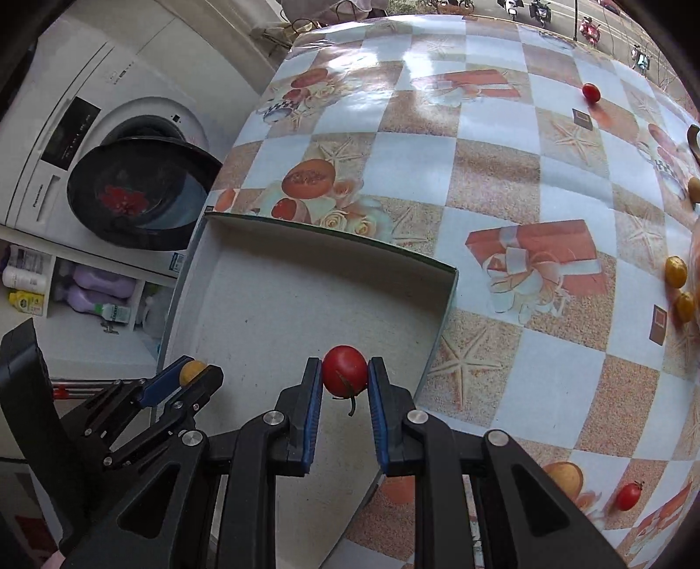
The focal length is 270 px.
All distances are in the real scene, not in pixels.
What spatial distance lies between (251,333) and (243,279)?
0.157ft

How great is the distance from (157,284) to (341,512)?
97.8 cm

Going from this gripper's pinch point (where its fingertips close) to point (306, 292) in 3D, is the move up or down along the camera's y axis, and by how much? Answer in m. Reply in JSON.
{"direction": "up", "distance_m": 0.041}

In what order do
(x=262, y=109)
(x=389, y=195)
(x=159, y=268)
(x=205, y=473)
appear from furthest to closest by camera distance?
(x=159, y=268), (x=262, y=109), (x=389, y=195), (x=205, y=473)

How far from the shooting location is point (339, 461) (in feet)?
0.53

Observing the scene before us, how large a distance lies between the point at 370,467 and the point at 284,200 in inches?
8.63

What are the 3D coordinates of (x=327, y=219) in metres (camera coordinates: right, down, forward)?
(-0.012, -0.060, 0.198)

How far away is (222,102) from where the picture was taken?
77.5cm

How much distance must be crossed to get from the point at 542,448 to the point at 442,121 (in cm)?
24.8

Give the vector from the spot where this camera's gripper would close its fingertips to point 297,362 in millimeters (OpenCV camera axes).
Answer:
(-34, 8, 55)

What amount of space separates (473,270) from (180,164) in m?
0.54

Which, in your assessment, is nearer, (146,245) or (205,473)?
(205,473)

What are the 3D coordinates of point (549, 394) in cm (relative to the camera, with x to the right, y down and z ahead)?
(12.4, 5.7, 11.9)

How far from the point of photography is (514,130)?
14.8 centimetres

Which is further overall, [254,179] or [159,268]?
[159,268]

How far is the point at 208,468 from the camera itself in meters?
0.06

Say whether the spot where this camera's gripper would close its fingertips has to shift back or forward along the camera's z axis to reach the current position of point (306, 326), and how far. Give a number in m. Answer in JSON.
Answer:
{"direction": "forward", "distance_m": 0.057}

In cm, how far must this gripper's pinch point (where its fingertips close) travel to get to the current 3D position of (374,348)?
4.1

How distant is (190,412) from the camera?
0.445 feet

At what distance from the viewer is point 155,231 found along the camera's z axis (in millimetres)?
664

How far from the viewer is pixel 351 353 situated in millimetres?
117

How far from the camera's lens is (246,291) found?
0.21m

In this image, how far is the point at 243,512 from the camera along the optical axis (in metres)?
0.04

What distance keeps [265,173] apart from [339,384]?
0.22m

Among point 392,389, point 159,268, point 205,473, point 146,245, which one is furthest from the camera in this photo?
point 159,268

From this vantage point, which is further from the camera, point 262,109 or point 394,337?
point 262,109

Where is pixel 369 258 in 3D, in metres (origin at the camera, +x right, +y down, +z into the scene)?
(0.016, -0.025, 0.165)
